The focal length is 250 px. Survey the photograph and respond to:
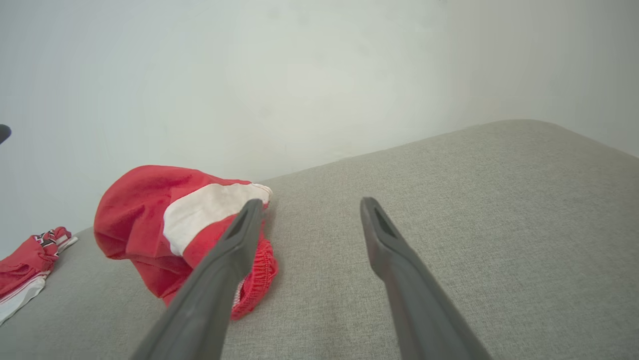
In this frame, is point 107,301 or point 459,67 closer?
point 107,301

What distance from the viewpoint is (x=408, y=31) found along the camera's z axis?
0.463 meters

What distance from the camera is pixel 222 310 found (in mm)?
69

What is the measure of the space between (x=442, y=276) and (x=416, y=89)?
17.66 inches

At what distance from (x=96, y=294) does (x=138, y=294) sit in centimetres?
8.1

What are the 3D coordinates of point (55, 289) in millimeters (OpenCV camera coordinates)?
(-399, 136, 344)

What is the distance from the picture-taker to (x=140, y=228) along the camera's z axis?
0.213 m

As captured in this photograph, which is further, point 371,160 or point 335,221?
point 371,160

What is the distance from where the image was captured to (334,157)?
0.601 m

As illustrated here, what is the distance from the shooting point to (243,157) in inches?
24.12

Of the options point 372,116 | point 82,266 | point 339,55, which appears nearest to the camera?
point 82,266

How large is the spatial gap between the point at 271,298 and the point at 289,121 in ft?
1.426

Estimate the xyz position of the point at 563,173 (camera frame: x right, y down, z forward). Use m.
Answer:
(0.265, -0.029, 0.255)

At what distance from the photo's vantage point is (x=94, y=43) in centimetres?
49.5

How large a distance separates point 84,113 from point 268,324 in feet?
2.372

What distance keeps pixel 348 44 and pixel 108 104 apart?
573 millimetres

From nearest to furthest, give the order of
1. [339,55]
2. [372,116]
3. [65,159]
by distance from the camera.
[339,55] → [372,116] → [65,159]

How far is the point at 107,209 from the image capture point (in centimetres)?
21.4

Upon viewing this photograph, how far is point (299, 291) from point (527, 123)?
1.479 ft

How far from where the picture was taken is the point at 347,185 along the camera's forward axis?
349 mm

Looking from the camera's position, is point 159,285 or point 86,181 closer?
point 159,285

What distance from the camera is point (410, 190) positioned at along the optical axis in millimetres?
297

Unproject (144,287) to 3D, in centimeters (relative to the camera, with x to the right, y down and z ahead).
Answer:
(-21.3, 10.6, 28.7)
